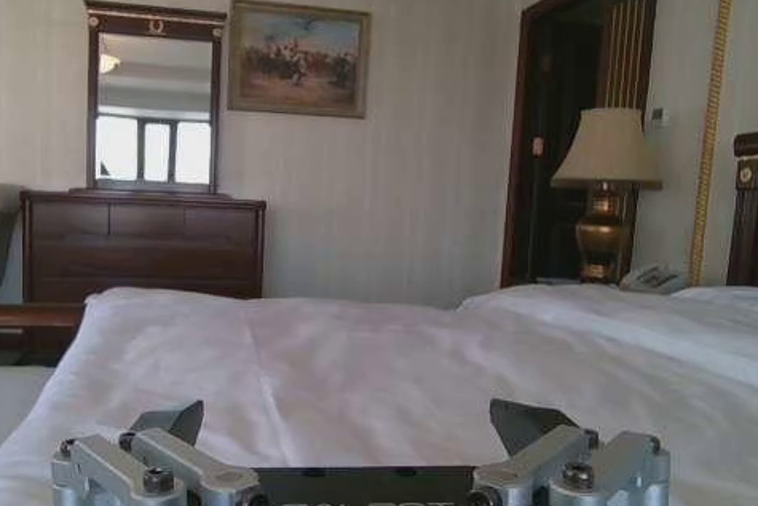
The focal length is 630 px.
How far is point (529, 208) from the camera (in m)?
3.773
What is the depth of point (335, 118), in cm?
363.0
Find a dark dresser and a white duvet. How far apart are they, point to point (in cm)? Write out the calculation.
Dark dresser: pixel (90, 240), depth ≈ 298.4 cm
White duvet: pixel (302, 380), depth ≈ 88.8 cm
Difference in the image plane ≈ 108.8 cm
Depth difference = 298.4 - 88.8 = 209.6 cm
Straight-line distance = sqrt(difference in the image plane^2 + depth difference^2) = sqrt(108.8^2 + 209.6^2) = 236.2 cm
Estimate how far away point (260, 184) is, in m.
3.584
